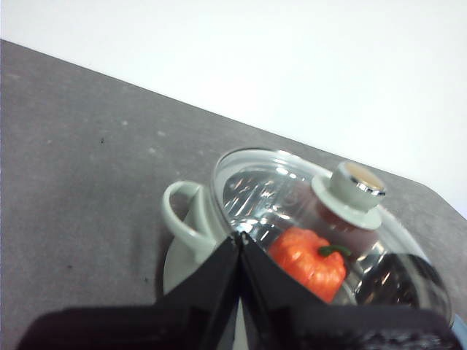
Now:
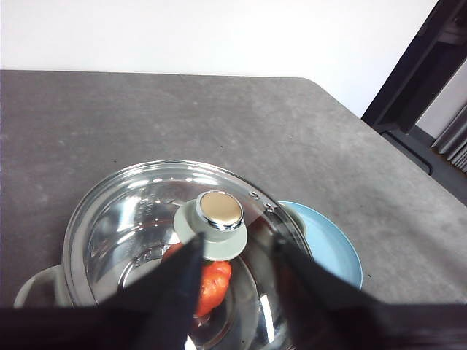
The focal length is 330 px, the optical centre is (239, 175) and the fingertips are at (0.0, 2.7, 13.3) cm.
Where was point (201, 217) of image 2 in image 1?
[345, 176]
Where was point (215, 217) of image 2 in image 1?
[359, 179]
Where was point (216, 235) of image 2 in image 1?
[356, 197]
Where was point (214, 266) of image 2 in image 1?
[335, 257]
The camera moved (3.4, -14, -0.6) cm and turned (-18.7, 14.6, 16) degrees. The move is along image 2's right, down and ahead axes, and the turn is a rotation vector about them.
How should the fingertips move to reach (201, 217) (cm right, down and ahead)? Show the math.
Same point in image 1: (345, 176)
Lens distortion: small
Without the rotation = (345, 176) rotated by (18.7, -14.6, -16) degrees = (243, 49)
Parallax in y = 49 − 217 = -168 px
Pixels from centre = 49 − 175 = -126 px
Depth = (focal length × move down − pixels from centre × move ahead) ÷ parallax = (330 × (-14) − (-126) × (-0.6)) ÷ (-168) = (-4620 − 75.6) ÷ (-168) = -4695.6 ÷ (-168) = 28.0 cm
Right of the camera = (x − centre x) × depth ÷ focal length = (201 − 239) × 28.0 ÷ 330 = -3.2 cm
Down from the camera = (y − centre y) × depth ÷ focal length = (217 − 175) × 28.0 ÷ 330 = 3.6 cm
From the fingertips = (right, down, depth) − fingertips = (-3.2, 3.6, 28.0) − (0.0, 2.7, 13.3) = (-3.2, 0.9, 14.7) cm
Is that point where the fingertips would close? no
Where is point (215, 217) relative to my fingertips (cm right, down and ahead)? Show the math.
Same point in image 1: (359, 179)
Lens distortion: small
Without the rotation = (359, 179) rotated by (18.7, -14.6, -16) degrees = (256, 49)
Parallax in y = 49 − 217 = -168 px
Pixels from centre = 49 − 175 = -126 px
Depth = (focal length × move down − pixels from centre × move ahead) ÷ parallax = (330 × (-14) − (-126) × (-0.6)) ÷ (-168) = (-4620 − 75.6) ÷ (-168) = -4695.6 ÷ (-168) = 28.0 cm
Right of the camera = (x − centre x) × depth ÷ focal length = (215 − 239) × 28.0 ÷ 330 = -2.0 cm
Down from the camera = (y − centre y) × depth ÷ focal length = (217 − 175) × 28.0 ÷ 330 = 3.6 cm
From the fingertips = (right, down, depth) − fingertips = (-2.0, 3.6, 28.0) − (0.0, 2.7, 13.3) = (-2.0, 0.9, 14.7) cm
Is that point where the fingertips would close? no
